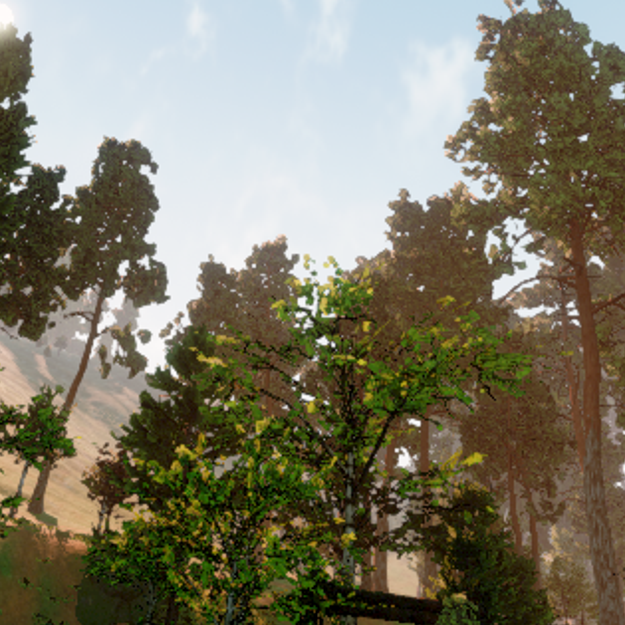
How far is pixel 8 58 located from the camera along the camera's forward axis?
41580 mm

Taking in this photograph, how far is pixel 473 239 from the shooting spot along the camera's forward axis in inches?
2467

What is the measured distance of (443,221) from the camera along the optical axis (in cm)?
6442

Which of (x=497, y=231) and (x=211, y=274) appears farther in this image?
(x=211, y=274)

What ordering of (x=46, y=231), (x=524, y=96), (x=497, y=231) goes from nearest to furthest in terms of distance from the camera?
(x=46, y=231), (x=497, y=231), (x=524, y=96)

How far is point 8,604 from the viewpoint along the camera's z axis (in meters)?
27.8

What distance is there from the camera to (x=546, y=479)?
59.0 meters

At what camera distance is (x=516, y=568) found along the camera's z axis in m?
35.7

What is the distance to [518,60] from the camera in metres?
55.3

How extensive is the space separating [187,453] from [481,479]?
49.5 metres

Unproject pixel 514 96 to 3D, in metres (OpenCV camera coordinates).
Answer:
(17.07, -19.08, 56.03)

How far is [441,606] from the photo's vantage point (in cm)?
1292

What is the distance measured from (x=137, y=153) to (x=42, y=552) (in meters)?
32.9

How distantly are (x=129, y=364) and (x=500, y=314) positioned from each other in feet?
103

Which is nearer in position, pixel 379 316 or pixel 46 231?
pixel 46 231

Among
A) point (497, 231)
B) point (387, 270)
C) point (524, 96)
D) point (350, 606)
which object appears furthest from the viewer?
point (387, 270)

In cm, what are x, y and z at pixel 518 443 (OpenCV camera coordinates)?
(1700, 1051, 5993)

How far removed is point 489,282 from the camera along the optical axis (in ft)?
205

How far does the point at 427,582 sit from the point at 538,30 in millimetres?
48559

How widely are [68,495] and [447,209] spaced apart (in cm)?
4457

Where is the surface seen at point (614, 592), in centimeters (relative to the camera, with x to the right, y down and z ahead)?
(1809, 1674, 4570)

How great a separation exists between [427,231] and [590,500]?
27129mm
